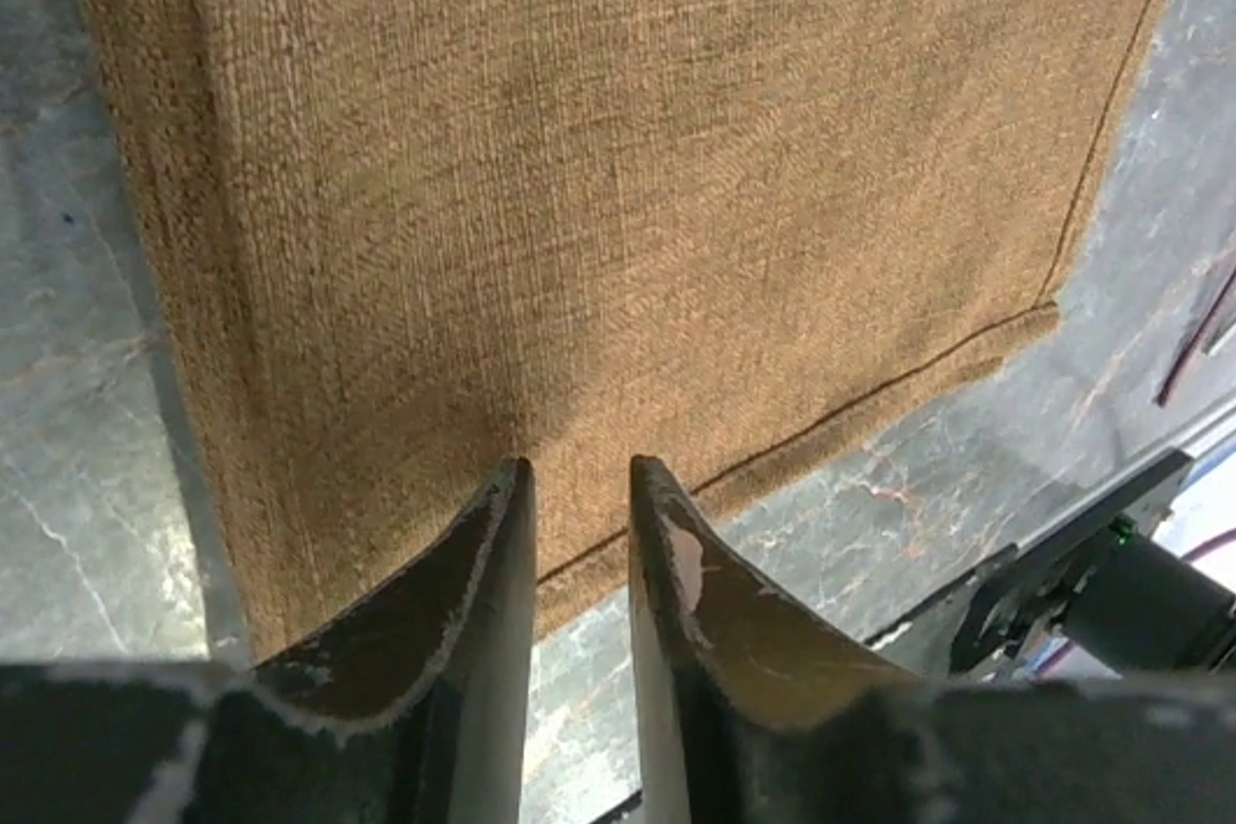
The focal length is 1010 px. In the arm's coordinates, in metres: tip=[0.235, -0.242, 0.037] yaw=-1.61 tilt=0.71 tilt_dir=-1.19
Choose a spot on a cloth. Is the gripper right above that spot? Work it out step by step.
Cloth: pixel (620, 82)
Going straight down, the gripper lands at: (489, 402)
Gap right in the image ≈ 0.025 m
Gap up in the image ≈ 0.048 m
Image right, in the arm's axes = (cos(yaw), sin(yaw)) = (cos(-1.61), sin(-1.61)) = (-0.039, -0.999)
Image up, in the arm's axes = (-sin(yaw), cos(yaw)) = (0.999, -0.039)
Move = gap right * image right + gap up * image up = 0.025 * (-0.039, -0.999) + 0.048 * (0.999, -0.039) = (0.047, -0.027) m
New position = tip + move = (0.235, -0.242) + (0.047, -0.027) = (0.282, -0.269) m
Distance to move = sqrt(0.047^2 + (-0.027)^2) = 0.054 m
Lined up (within 0.02 m)? 0.054 >= 0.02, so no
